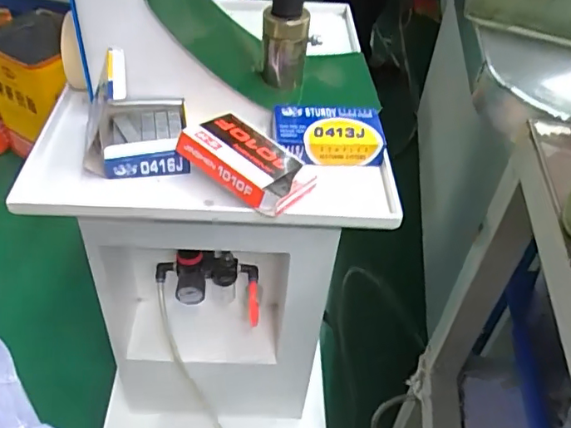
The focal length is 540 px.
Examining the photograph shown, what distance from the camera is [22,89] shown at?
129.1 centimetres

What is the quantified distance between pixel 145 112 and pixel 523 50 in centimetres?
43.7

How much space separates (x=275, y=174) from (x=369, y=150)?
0.11 meters

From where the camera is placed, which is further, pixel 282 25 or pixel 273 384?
pixel 273 384

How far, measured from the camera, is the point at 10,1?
139.0 cm

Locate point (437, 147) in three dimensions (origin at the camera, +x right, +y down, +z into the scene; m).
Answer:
(0.303, -0.133, 1.091)

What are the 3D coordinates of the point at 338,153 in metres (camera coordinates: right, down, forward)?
(0.056, -0.064, 0.572)

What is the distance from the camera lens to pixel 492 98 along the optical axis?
58.7cm

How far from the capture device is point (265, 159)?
523 mm

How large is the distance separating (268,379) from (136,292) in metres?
0.25

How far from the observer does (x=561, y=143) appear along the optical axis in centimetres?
49.3

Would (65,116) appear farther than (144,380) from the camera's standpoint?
No

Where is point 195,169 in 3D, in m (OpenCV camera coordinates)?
(-0.093, -0.047, 0.556)

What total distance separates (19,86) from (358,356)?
41.66 inches

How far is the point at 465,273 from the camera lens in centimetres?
63.7

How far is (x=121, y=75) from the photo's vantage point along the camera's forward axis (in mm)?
601

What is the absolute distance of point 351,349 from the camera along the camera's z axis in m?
1.32

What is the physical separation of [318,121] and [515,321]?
392mm

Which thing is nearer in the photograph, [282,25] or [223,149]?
[223,149]

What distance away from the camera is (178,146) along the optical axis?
0.52 metres

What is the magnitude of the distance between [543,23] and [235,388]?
65.5 centimetres

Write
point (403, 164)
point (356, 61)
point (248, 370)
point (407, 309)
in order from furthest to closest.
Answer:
point (403, 164), point (407, 309), point (248, 370), point (356, 61)

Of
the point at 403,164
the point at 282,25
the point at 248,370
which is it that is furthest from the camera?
the point at 403,164
